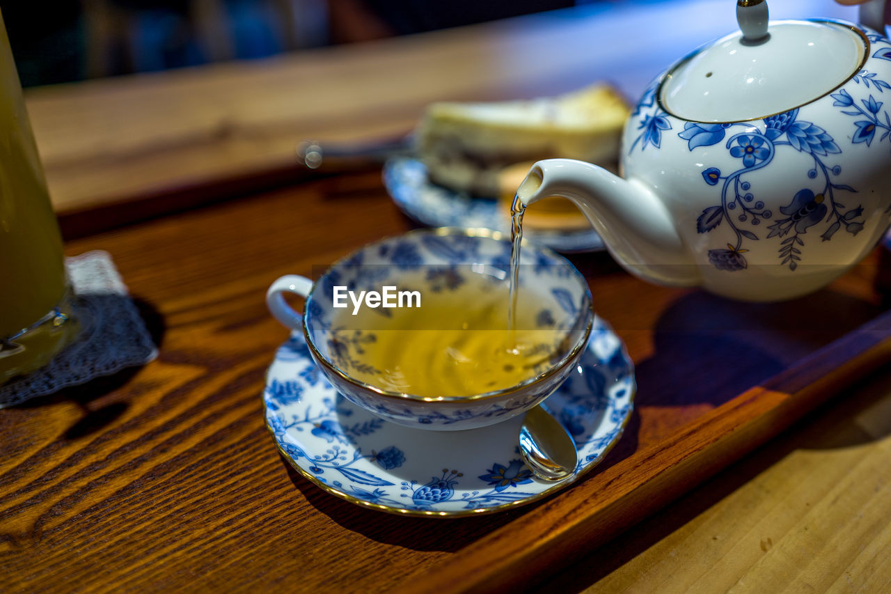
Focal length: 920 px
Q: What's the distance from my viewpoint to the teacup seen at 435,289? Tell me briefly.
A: 0.395 metres, roughly.
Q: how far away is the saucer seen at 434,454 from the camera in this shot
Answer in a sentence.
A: The saucer seen at 434,454 sits about 0.328 metres away.
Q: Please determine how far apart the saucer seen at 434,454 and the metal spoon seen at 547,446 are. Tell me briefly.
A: approx 0.040 metres
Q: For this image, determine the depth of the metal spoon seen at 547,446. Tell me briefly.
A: 0.325 metres from the camera.
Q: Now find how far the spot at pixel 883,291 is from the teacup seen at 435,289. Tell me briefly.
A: Estimated: 0.203 metres.
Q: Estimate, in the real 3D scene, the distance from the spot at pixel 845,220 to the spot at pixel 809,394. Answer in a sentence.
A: They're about 0.066 metres apart.
